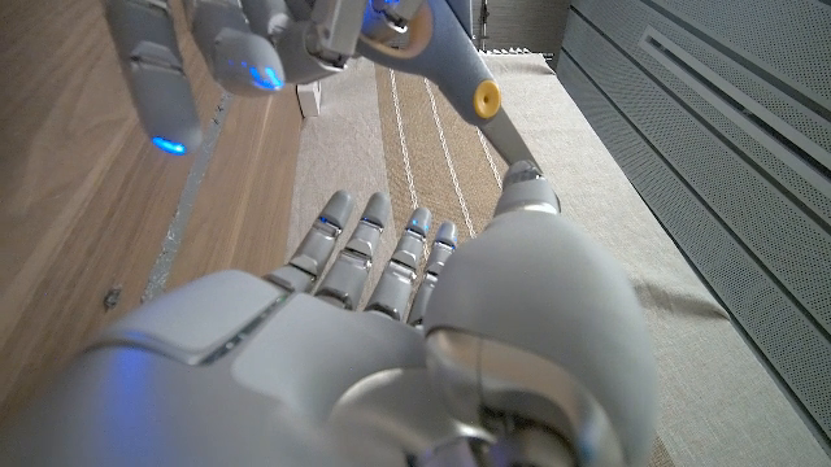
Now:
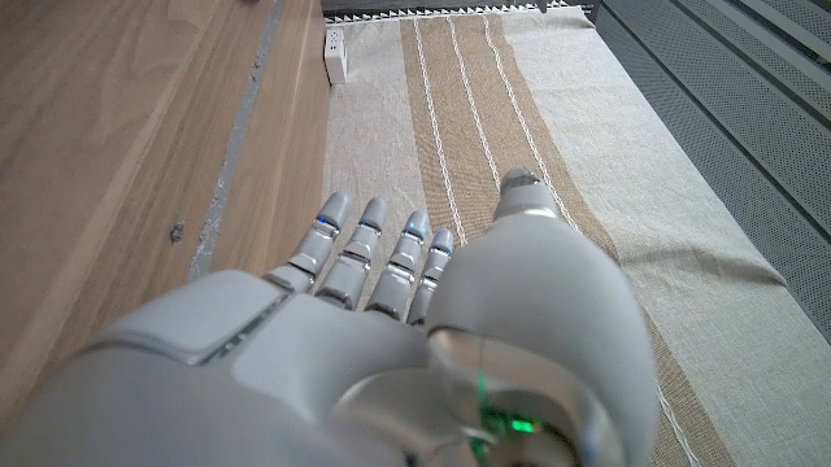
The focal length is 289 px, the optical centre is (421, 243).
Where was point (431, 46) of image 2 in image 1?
[404, 83]
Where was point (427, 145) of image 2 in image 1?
[399, 181]
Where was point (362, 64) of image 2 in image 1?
[337, 98]
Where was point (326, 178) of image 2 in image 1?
[295, 212]
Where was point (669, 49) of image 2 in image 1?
[621, 94]
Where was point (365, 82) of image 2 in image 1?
[338, 116]
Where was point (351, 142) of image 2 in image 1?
[322, 175]
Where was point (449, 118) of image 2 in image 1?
[421, 154]
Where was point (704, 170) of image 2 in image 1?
[657, 203]
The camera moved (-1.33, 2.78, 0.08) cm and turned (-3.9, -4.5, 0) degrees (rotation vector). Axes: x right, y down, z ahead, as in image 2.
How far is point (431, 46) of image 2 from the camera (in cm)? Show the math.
Match in image 1: (404, 83)
Lens distortion: small, but non-square pixels can throw off triangulation
Depth by eye ≈ 85.6 cm
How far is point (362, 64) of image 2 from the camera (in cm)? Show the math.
Match in image 1: (337, 98)
Lens distortion: small, but non-square pixels can throw off triangulation
Depth by eye ≈ 82.3 cm
